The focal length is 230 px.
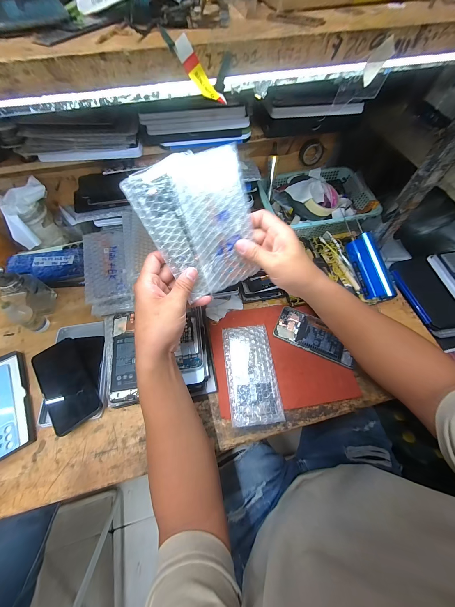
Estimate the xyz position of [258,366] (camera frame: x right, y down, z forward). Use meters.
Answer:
(0.057, 0.115, 0.418)

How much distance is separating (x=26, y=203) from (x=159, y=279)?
1.287 ft

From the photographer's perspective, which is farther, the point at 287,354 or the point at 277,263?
the point at 287,354

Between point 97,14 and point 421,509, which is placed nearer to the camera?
point 97,14

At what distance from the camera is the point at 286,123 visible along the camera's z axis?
0.428 metres

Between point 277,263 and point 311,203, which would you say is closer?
point 277,263

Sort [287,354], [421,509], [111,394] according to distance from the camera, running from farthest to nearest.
[287,354] > [111,394] > [421,509]

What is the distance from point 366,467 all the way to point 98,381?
0.476 metres

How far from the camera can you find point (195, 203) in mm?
276

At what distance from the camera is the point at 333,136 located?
536 millimetres

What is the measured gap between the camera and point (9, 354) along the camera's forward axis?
43.5 centimetres

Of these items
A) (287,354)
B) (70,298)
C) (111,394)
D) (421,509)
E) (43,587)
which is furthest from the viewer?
(43,587)

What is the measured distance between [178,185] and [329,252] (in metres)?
0.412

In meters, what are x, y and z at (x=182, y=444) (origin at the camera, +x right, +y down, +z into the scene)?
(-0.057, 0.180, 0.292)

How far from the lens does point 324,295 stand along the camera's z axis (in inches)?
12.08

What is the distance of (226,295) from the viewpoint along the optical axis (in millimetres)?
504

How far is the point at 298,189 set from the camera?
53.9 cm

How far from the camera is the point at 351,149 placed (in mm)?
690

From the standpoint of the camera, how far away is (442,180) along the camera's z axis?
37.6cm

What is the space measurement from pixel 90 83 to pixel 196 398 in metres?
0.398

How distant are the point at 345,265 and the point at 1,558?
89.7 cm

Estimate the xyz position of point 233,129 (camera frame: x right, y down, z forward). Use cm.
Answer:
(1.1, -30.9, 40.6)

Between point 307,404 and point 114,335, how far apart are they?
37.1 centimetres
